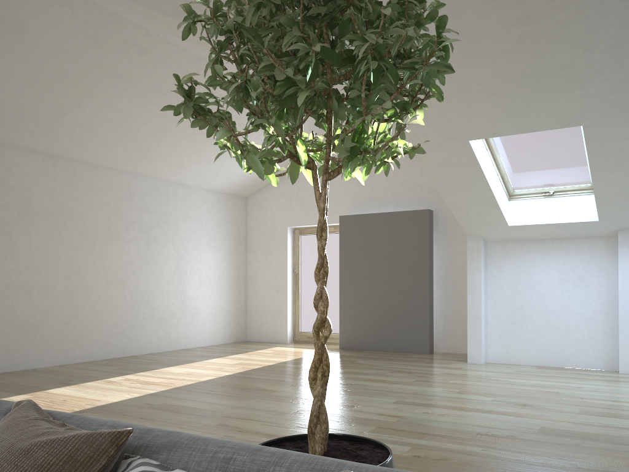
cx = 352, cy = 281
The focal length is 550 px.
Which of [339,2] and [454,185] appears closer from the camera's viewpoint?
[339,2]

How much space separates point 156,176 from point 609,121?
6.56m

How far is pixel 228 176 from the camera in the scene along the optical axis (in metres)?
9.45

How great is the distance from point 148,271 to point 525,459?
6.86 m

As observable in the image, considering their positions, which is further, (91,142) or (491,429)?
(91,142)

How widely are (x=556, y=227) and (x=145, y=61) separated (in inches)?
205

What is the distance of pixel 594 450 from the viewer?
341cm

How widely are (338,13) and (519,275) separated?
6.38m

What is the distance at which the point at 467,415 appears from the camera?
435cm

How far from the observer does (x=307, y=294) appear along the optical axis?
10127 millimetres

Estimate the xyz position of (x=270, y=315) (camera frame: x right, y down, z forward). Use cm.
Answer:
(-154, 65, 1027)

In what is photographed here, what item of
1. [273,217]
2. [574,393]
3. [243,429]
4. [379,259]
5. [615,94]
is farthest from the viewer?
[273,217]

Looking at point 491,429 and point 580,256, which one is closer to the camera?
point 491,429

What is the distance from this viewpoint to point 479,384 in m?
5.76

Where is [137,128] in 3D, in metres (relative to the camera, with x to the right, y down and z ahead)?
(-2.84, -2.02, 7.23)

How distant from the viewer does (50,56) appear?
5542 millimetres

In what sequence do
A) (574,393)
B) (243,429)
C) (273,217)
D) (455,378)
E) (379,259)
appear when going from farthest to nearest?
(273,217), (379,259), (455,378), (574,393), (243,429)

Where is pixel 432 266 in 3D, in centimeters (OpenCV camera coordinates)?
(125, -23, 854)

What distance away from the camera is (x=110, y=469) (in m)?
1.23

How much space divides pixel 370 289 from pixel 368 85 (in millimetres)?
7404

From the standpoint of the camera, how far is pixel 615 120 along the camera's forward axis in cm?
479

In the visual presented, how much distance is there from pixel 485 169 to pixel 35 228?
561 cm

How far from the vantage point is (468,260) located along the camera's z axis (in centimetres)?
741
